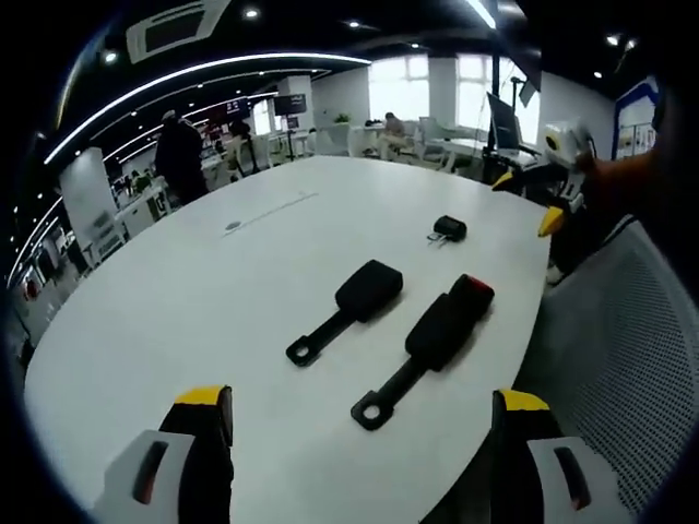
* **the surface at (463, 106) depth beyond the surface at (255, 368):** 266.5 cm
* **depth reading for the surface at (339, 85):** 401.7 cm
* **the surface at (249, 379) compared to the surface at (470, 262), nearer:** The surface at (249, 379)
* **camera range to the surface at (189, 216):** 59.4 cm
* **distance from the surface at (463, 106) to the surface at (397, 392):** 442.1 cm
